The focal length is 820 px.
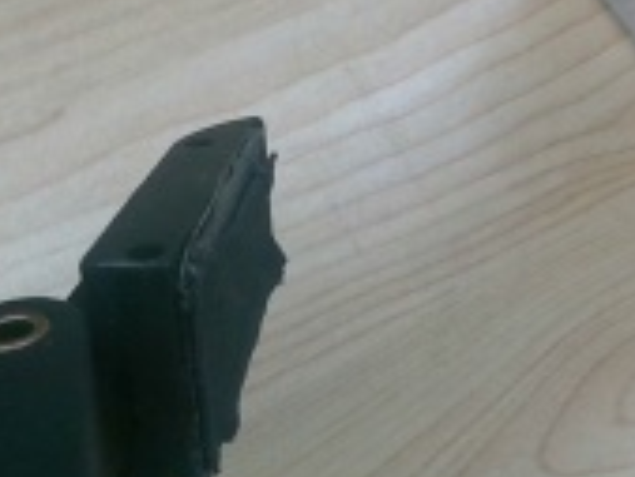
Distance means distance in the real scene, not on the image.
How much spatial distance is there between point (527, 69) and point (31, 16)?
130 millimetres

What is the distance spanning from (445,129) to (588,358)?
0.067 meters

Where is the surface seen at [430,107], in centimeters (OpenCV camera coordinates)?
(3.0, -3.4, 20.9)

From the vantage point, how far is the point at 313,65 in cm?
21.4

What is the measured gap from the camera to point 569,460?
17.6 cm

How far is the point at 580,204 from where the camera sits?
7.83 inches

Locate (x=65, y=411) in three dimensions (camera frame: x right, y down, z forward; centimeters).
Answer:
(-1.9, 1.3, 6.8)

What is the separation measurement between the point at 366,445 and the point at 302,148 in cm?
7.3

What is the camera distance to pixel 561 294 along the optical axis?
19.0cm

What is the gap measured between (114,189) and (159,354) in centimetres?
12.6

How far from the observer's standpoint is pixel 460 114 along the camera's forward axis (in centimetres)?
20.8

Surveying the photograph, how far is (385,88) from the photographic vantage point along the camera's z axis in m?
0.211

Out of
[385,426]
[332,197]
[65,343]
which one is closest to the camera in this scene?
[65,343]

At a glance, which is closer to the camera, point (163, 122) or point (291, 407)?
point (291, 407)

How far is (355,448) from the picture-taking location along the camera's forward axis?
0.178 metres

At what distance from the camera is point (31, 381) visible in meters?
0.071

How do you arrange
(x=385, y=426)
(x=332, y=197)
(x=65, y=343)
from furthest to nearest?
(x=332, y=197) → (x=385, y=426) → (x=65, y=343)

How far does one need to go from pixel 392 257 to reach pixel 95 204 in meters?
0.071

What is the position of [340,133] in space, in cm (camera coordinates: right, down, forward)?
(0.6, -2.7, 20.6)

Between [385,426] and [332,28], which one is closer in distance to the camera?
[385,426]

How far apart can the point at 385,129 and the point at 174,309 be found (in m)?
0.136

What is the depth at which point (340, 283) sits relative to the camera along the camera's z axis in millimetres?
192
